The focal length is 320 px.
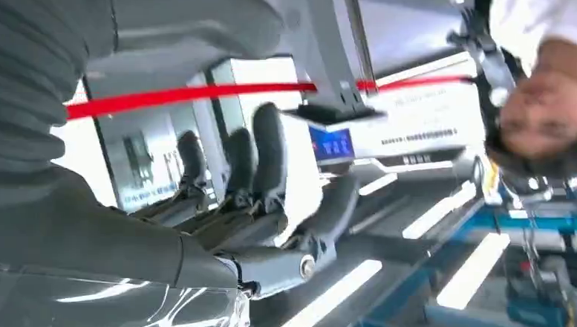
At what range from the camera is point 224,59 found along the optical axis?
349.5 centimetres

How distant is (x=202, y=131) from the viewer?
4.173 metres

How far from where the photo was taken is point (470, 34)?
1.658 m

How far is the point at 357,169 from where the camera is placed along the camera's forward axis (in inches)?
353.70

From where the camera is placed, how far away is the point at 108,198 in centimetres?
297.3
